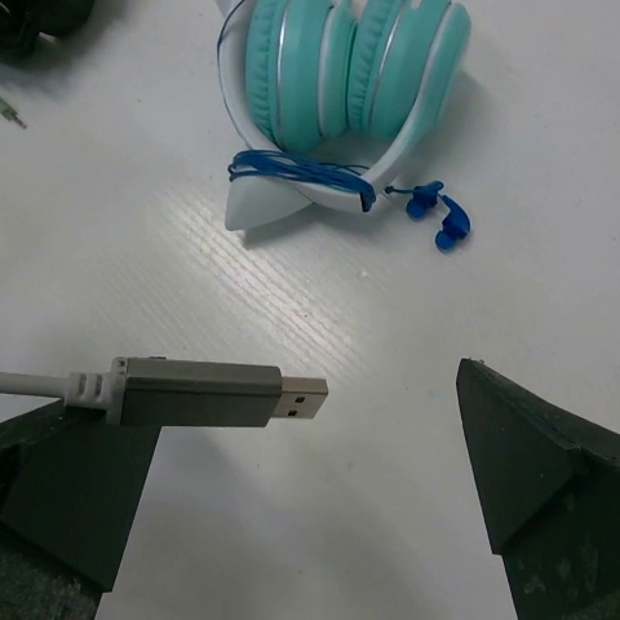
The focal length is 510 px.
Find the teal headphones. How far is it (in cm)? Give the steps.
Pixel: (323, 76)
Opposite edges: (246, 76), (454, 76)
Apparent size = 454 − 246 = 208 px
Real size ≈ 10.6 cm
Distance from the camera = focal length × real size ÷ apparent size = 510 × 10.6 ÷ 208 = 26.0 cm
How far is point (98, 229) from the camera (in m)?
0.325
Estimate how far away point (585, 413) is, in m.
0.273
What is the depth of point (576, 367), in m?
0.278
